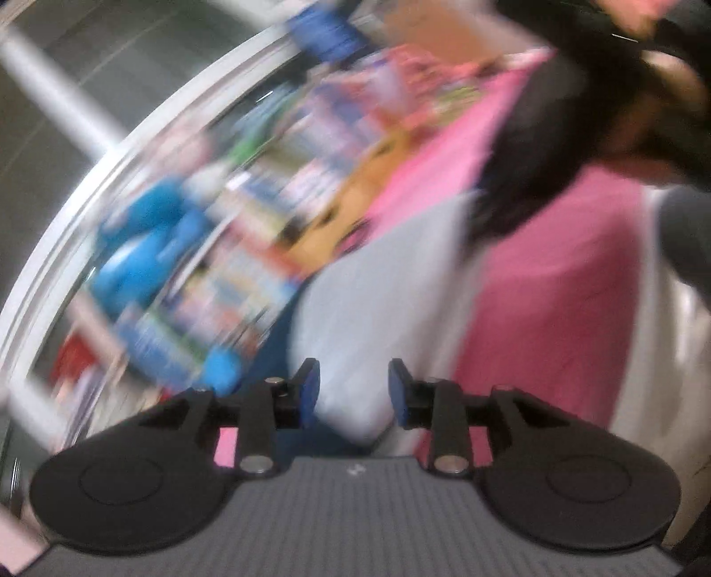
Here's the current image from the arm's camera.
<question>Depth reading at the spot at column 515, row 246 (cm)? Leave out the unit.</question>
<answer>24.0</answer>
<question>the depth at the spot at column 217, row 129 (cm)? Leave out the unit.</question>
<answer>76.5</answer>
<question>i need the depth for the spot at column 510, row 246
In cm, please. Leave out the unit.</question>
<answer>24.6</answer>
<question>How far back from the lens is the spot at column 425, row 254 (cm)? Leave out the unit.</question>
<answer>19.5</answer>
<question>is the camera less than 30 cm away from the spot at column 607, row 226
(yes/no)</question>
<answer>Yes</answer>
